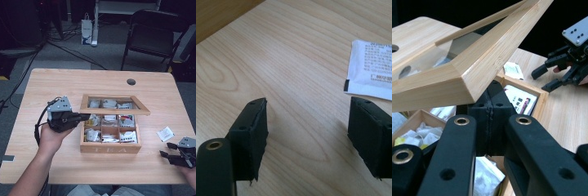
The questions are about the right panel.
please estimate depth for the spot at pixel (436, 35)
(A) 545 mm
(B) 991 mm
A
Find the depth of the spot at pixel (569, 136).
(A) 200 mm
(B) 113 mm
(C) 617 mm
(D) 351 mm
D
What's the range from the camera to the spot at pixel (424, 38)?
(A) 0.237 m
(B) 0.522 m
B
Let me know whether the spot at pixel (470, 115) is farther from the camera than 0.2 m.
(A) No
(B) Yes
A
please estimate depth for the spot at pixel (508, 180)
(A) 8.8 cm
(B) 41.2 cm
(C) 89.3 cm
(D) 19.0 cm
D
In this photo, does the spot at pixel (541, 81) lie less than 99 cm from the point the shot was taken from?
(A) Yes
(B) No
A
